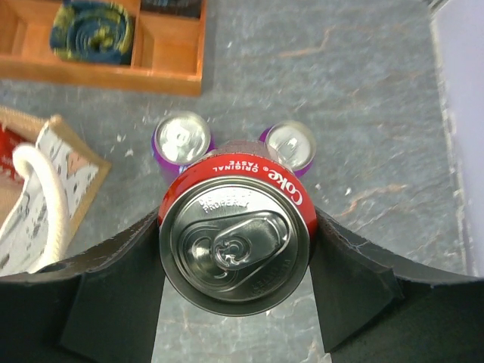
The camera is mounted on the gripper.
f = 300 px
need width of the beverage at x=237, y=221
(in cm) 6.2 cm.
Straight-line distance, the beverage at x=237, y=221 to the bag at x=32, y=211? (in cm) 22.3 cm.
Tell me which of the purple can at x=293, y=140 and the beverage at x=237, y=221 is more distant from the lens. The purple can.
